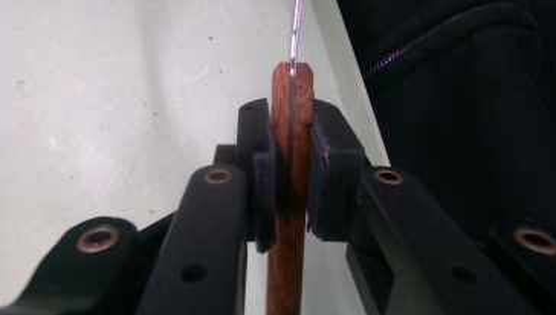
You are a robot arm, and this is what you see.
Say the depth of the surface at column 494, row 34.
Approximately 0.171 metres.
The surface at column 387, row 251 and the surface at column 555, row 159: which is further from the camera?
The more distant is the surface at column 555, row 159.
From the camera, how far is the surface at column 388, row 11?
It's about 0.196 metres away.
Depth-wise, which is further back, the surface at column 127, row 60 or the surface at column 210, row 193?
Looks like the surface at column 127, row 60.
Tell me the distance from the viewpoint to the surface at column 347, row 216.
It's about 0.085 metres away.
